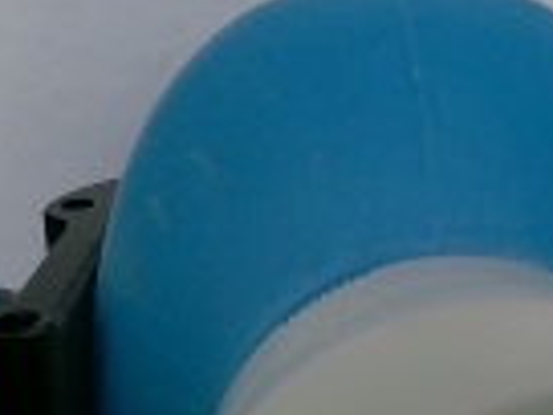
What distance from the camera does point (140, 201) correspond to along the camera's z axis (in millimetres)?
90

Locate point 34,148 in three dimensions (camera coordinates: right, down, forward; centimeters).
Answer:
(-6.1, -1.5, 22.8)

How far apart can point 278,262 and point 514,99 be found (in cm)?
2.9

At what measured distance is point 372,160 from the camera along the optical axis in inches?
3.20

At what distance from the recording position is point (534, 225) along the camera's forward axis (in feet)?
0.263

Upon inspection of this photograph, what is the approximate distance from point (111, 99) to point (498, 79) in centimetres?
15.3

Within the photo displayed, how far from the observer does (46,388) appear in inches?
3.23

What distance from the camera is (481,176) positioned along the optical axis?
0.081m

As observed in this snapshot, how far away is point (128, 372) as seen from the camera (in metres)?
0.086

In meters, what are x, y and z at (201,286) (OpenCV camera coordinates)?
(-0.007, 0.007, 0.082)

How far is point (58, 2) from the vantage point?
22.3cm

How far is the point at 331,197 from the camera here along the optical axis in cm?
8.0

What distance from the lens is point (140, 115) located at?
0.744 ft

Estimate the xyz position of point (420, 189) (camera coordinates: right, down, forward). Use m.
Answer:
(0.013, -0.002, 0.080)
